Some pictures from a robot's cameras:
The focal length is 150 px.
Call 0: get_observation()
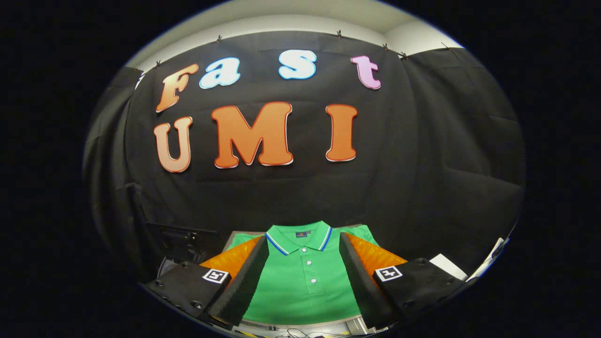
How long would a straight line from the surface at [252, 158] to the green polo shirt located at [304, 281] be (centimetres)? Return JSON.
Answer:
{"value_cm": 60.9}
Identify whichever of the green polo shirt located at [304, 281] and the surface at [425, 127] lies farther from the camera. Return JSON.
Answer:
{"value": "surface at [425, 127]"}
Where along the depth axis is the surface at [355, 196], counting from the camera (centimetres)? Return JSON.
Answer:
{"value_cm": 82.2}
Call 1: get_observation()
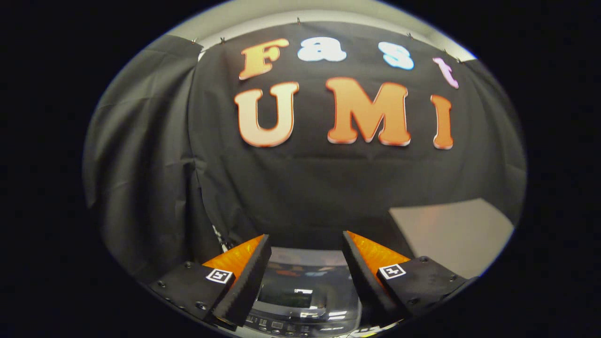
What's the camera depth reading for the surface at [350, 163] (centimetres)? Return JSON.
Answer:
{"value_cm": 64.5}
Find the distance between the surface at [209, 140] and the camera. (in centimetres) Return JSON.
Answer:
{"value_cm": 72.5}
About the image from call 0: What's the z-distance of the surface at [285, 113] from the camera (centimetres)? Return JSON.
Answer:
{"value_cm": 64.3}
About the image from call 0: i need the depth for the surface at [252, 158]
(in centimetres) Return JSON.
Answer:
{"value_cm": 68.4}
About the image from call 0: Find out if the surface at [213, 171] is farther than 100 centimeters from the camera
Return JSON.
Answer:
{"value": false}
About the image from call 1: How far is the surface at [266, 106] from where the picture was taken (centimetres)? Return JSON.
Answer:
{"value_cm": 64.0}
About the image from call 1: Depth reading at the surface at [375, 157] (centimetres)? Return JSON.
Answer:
{"value_cm": 61.8}
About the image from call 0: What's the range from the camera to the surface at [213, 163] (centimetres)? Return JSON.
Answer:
{"value_cm": 65.6}
